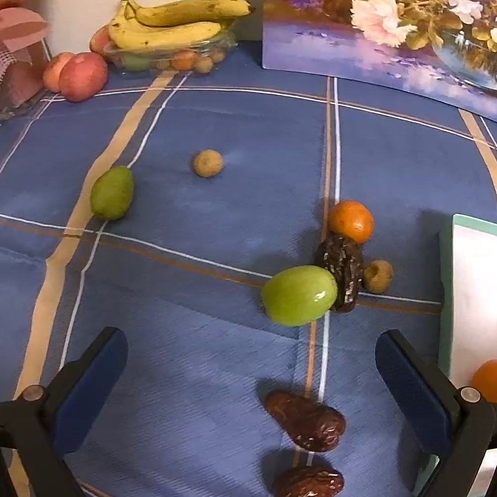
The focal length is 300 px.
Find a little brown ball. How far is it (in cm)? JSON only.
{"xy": [208, 163], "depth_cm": 26.0}
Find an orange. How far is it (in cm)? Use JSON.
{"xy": [349, 220], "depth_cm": 21.6}
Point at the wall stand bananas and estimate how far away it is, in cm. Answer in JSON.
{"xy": [175, 23], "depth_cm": 33.0}
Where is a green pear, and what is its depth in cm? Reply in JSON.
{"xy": [111, 193], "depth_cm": 23.3}
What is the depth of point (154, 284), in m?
0.224
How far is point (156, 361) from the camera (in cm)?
19.7
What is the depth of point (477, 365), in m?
0.176
